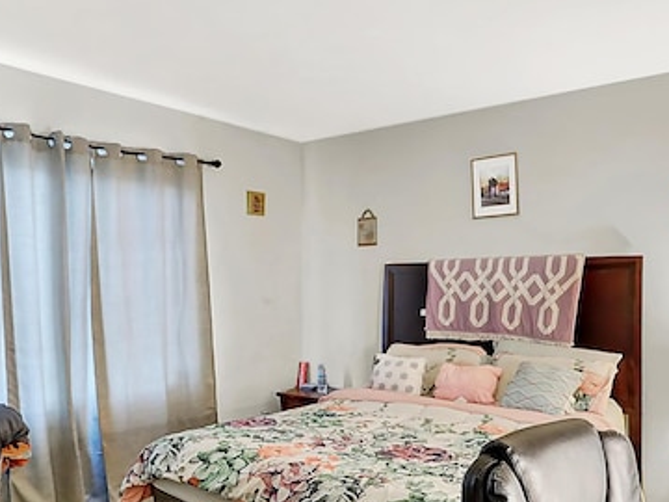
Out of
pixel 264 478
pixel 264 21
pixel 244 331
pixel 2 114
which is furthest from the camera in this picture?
pixel 244 331

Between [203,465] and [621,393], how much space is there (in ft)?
7.74

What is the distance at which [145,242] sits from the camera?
148 inches

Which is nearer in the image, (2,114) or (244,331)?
(2,114)

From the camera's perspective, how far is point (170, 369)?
3.83 m

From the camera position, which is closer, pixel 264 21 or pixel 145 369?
pixel 264 21

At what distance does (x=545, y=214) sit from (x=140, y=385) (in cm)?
266

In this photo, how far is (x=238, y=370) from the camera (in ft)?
14.3

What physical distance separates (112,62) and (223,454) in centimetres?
206

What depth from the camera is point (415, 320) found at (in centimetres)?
428

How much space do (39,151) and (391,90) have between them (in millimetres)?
1979

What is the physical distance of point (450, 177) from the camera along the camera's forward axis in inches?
168

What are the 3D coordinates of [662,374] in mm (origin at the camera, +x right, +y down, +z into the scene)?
(1791, 682, 3376)

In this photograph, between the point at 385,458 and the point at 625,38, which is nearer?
the point at 385,458

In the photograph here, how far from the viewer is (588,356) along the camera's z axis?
136 inches

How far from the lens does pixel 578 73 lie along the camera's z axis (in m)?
3.46

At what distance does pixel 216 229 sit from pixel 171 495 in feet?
6.77

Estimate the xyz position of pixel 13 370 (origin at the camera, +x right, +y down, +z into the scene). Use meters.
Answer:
(-1.63, 0.61, 3.10)

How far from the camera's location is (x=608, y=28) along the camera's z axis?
2883 mm

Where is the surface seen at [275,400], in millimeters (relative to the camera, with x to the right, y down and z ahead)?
(-444, 1135, 4616)

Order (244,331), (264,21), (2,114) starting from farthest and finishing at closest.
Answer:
(244,331) → (2,114) → (264,21)

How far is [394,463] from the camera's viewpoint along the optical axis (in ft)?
7.54

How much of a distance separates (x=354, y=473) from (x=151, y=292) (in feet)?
6.70
